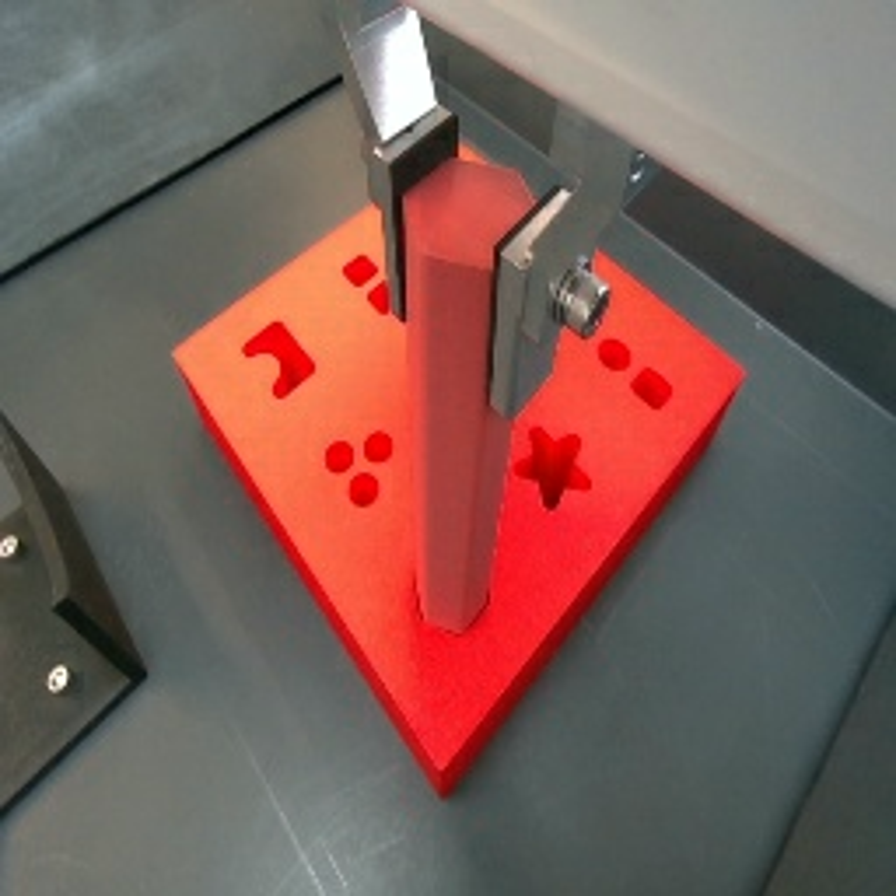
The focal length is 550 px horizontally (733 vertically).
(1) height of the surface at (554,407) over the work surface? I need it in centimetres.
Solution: roughly 5 centimetres
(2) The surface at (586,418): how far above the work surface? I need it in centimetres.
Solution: roughly 5 centimetres
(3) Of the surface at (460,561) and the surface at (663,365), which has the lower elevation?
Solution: the surface at (663,365)
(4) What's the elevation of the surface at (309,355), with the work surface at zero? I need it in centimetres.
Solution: roughly 5 centimetres
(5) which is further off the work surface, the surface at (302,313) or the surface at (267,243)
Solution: the surface at (302,313)
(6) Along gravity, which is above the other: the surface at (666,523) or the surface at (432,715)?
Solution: the surface at (432,715)
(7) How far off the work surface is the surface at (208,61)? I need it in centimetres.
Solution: roughly 4 centimetres
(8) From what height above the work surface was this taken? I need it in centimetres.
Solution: roughly 27 centimetres
